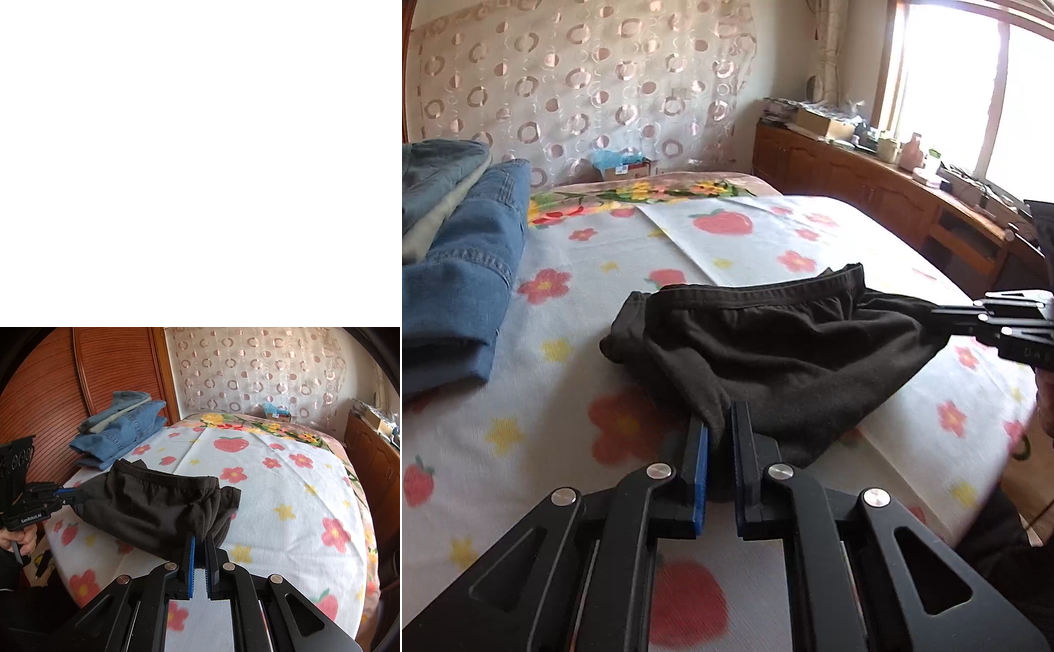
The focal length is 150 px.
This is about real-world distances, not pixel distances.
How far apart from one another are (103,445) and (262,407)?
191.8 cm

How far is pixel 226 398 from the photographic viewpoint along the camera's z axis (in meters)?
1.710

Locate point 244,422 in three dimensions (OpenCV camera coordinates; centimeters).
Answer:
(36.8, -61.3, 112.8)

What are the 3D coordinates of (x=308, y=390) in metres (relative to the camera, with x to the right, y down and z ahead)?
(1.268, -1.254, 1.158)

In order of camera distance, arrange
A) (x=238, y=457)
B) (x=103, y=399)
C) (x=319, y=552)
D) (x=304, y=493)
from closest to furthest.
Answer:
(x=319, y=552) → (x=304, y=493) → (x=238, y=457) → (x=103, y=399)

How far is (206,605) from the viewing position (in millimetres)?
155

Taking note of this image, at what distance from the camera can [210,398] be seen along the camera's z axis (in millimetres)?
1796

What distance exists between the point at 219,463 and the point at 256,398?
1799 mm

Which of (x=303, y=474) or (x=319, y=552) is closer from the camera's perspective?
(x=319, y=552)

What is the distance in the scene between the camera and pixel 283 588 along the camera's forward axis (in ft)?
0.205

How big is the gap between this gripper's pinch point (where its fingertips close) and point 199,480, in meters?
0.070

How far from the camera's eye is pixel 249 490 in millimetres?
267

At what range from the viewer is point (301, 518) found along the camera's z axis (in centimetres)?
22.1

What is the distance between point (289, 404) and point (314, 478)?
1769mm

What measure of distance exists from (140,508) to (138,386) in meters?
1.102

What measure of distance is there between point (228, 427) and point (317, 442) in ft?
2.339

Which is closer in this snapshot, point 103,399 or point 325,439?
point 103,399

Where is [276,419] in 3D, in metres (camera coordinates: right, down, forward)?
(0.854, -0.867, 1.432)

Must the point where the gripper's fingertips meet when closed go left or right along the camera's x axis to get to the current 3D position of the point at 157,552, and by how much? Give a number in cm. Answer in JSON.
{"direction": "left", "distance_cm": 4.3}

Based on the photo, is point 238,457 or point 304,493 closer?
point 304,493

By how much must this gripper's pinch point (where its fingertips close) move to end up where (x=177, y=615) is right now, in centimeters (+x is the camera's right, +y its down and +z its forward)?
(-2.5, 9.8, 1.8)

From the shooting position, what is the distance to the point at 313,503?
0.792 ft

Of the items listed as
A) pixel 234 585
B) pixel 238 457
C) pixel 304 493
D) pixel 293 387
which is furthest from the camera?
pixel 293 387

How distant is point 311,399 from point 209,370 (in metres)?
1.292

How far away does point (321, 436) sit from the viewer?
0.973 metres

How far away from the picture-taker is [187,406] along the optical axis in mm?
2018

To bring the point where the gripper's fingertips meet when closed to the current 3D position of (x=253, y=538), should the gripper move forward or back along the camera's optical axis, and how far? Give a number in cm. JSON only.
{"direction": "forward", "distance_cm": 7.6}
